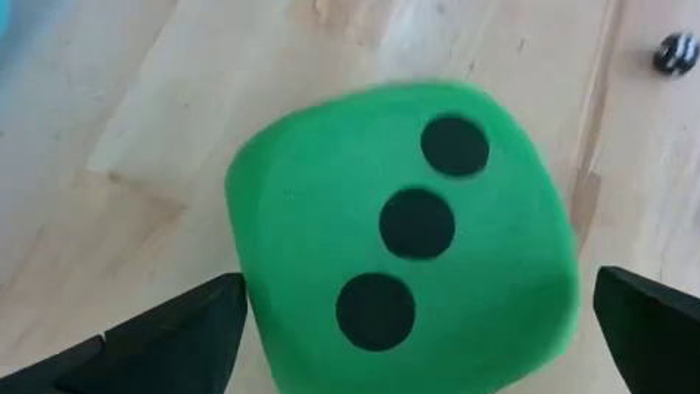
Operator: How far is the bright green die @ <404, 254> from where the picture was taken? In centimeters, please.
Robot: roughly 10.7 centimeters
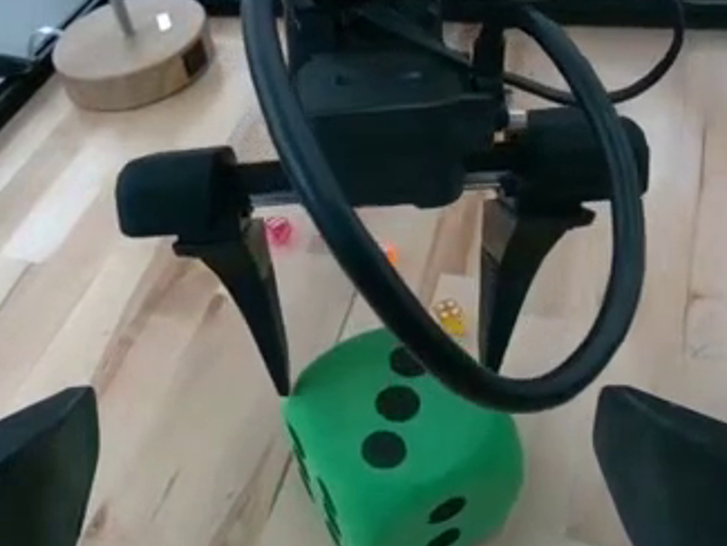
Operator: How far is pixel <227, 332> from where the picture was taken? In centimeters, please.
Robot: roughly 42.5 centimeters
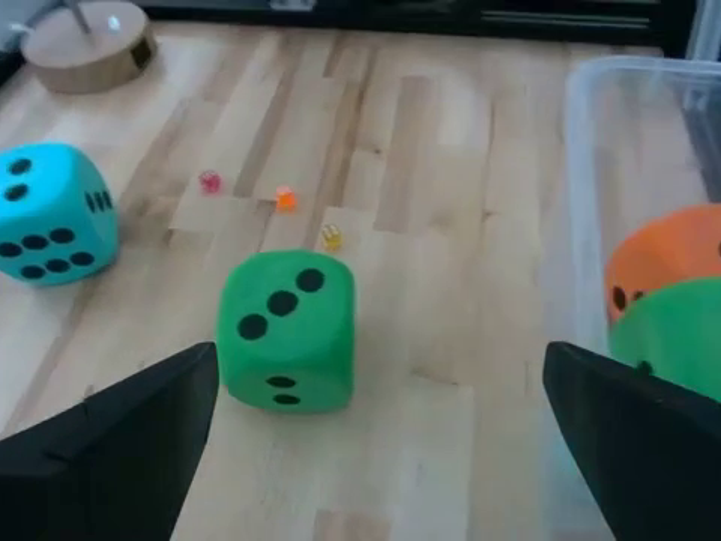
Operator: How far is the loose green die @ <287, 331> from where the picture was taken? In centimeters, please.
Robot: roughly 26.4 centimeters
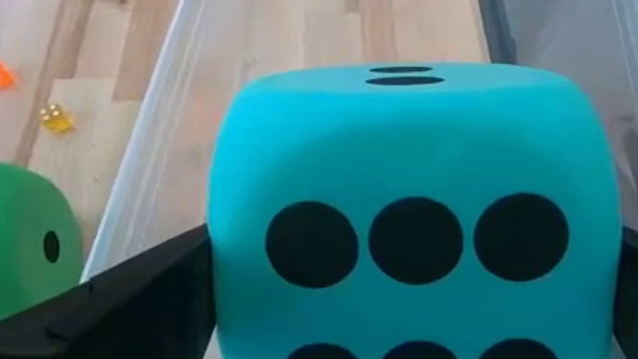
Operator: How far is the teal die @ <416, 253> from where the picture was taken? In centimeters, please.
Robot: roughly 8.7 centimeters
